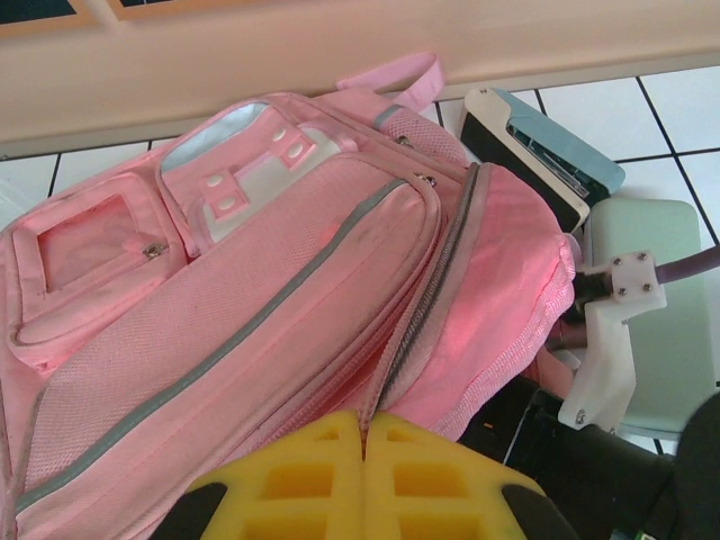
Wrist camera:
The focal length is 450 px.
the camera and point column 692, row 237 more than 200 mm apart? yes
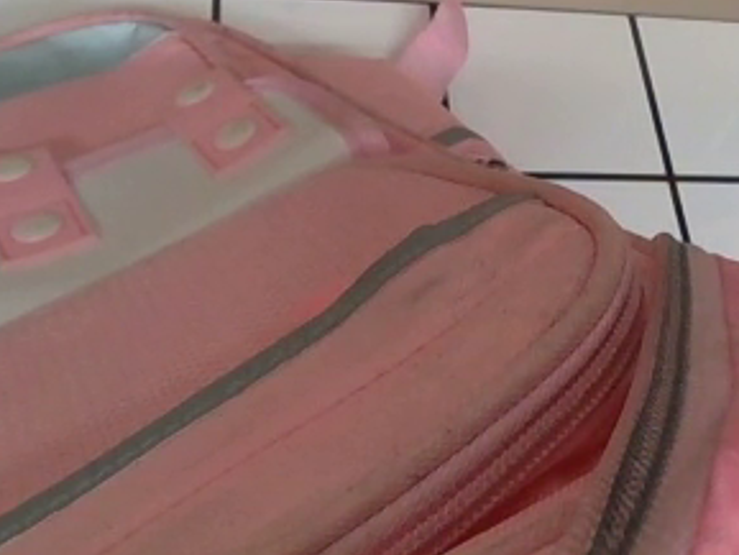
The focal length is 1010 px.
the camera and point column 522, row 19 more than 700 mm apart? no
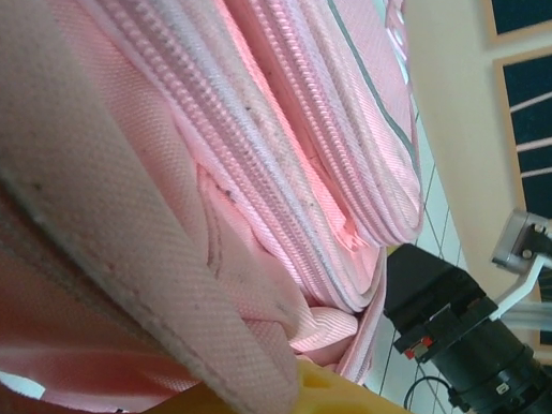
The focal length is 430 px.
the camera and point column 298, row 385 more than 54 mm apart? yes
